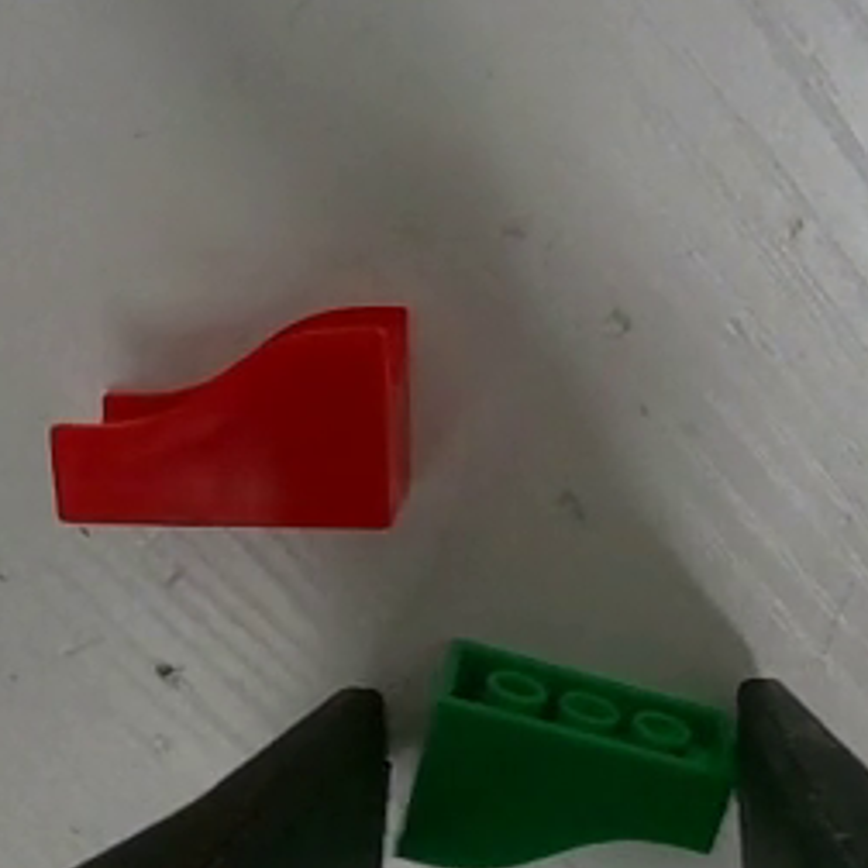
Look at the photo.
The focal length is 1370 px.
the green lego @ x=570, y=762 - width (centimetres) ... 1.9
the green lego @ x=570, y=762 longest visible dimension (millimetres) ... 32
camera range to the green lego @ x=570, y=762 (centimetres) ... 14.0
